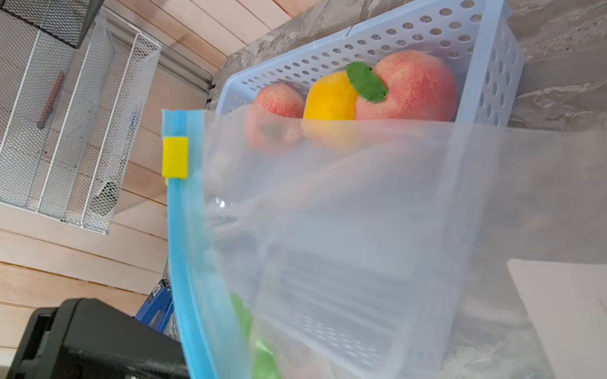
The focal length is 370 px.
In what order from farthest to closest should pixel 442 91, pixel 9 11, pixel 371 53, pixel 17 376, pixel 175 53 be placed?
pixel 175 53 > pixel 9 11 > pixel 371 53 > pixel 442 91 > pixel 17 376

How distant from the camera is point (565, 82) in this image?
0.305m

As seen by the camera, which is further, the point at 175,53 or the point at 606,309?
the point at 175,53

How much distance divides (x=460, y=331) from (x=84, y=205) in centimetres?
59.4

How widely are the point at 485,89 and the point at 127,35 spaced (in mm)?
605

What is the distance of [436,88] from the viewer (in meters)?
0.311

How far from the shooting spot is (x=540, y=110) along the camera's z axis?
309mm

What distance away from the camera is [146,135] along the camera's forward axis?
28.30 inches

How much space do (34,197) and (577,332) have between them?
67.7 centimetres

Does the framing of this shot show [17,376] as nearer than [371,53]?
Yes

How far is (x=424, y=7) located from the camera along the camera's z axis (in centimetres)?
32.3

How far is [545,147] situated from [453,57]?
0.106 meters

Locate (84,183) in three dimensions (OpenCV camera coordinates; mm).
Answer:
(-391, -12, 601)

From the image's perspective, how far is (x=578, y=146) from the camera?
0.284m

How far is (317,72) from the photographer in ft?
1.475

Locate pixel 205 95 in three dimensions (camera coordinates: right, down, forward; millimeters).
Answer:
(-221, -190, 806)

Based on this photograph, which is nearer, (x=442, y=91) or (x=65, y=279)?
(x=442, y=91)

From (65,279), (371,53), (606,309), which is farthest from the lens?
(65,279)

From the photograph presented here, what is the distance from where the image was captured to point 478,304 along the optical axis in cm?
28.7

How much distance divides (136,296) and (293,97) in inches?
20.50

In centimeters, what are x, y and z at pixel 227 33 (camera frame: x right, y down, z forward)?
(-14.3, -26.0, 68.1)

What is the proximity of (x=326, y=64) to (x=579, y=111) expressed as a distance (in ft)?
0.743

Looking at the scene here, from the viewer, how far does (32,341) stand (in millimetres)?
120
